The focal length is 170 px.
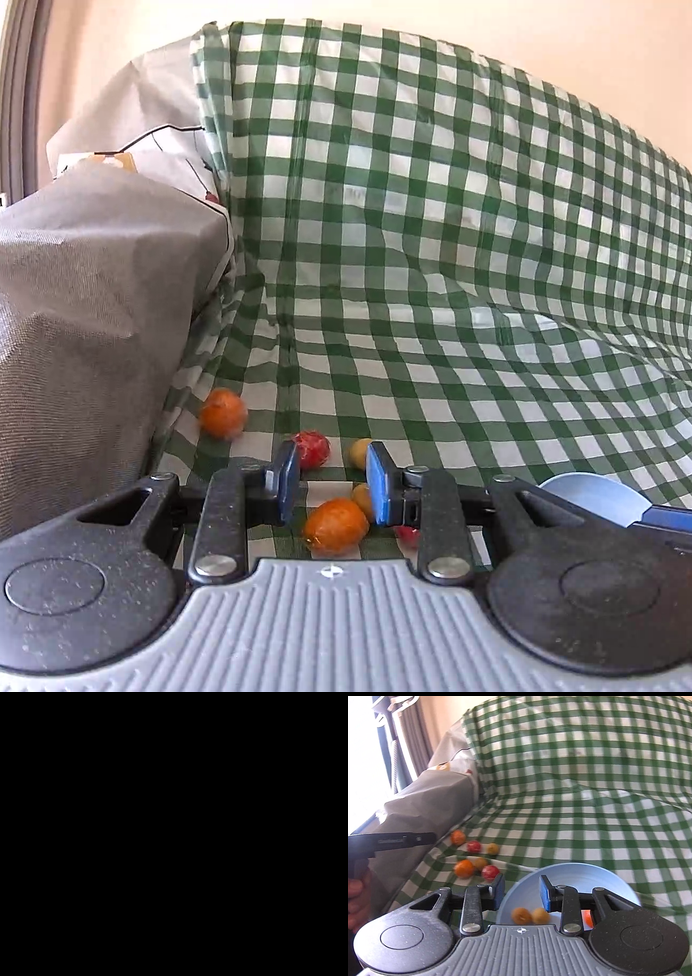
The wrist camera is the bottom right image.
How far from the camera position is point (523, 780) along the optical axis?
0.565m

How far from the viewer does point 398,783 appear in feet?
2.276

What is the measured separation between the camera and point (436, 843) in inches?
15.42

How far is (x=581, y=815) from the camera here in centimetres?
42.5

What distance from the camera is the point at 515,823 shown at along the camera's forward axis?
17.81 inches

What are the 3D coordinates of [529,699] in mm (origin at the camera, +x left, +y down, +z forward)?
(-31, -489, 465)

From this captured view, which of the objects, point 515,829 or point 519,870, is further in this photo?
point 515,829

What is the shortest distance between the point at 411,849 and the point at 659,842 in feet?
1.827

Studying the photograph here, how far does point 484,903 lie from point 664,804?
49.9cm

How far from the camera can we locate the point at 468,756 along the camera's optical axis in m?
0.591

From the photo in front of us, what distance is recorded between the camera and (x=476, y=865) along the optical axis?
321mm

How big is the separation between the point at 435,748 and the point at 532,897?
40.55 inches

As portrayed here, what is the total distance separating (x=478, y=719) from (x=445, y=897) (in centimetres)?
69.4

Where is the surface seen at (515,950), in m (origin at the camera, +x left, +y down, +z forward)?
(0.002, 0.037, 0.046)

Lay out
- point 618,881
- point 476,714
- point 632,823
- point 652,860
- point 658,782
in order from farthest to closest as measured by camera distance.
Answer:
point 476,714, point 658,782, point 632,823, point 652,860, point 618,881

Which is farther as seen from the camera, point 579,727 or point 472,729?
point 472,729

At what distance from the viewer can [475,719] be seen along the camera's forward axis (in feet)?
1.807

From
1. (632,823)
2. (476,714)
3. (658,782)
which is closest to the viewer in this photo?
(632,823)

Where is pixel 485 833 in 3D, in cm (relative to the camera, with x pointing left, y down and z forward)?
(8.9, -0.7, 43.6)

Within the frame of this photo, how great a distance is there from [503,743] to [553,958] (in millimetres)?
634

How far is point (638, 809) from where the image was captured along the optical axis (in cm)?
37.7

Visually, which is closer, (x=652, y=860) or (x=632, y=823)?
(x=652, y=860)

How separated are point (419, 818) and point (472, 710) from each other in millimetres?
512
